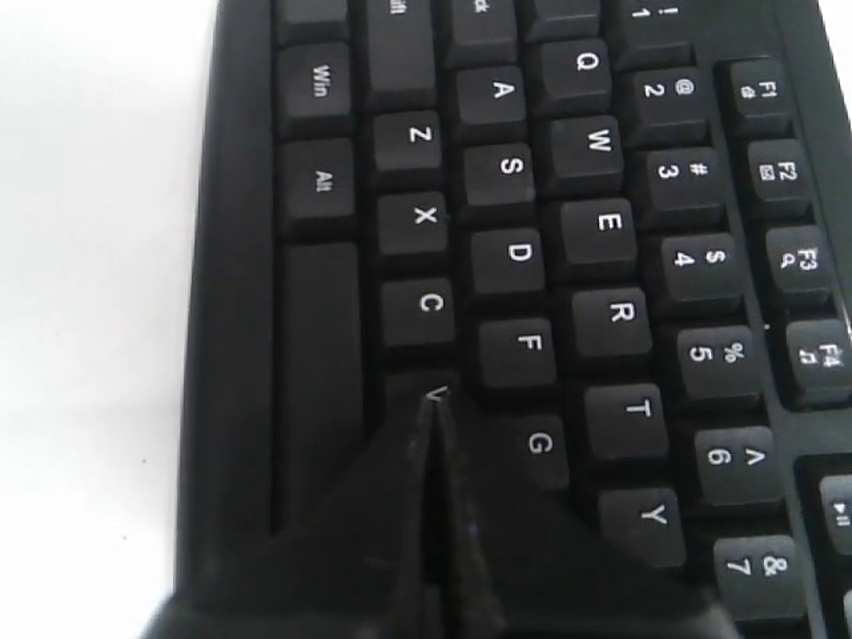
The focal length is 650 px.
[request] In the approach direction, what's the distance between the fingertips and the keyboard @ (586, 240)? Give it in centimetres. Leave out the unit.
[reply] 2.9
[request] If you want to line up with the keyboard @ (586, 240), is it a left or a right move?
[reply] right
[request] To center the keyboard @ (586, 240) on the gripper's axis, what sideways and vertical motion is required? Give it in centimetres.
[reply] 3.2 right and 3.7 up
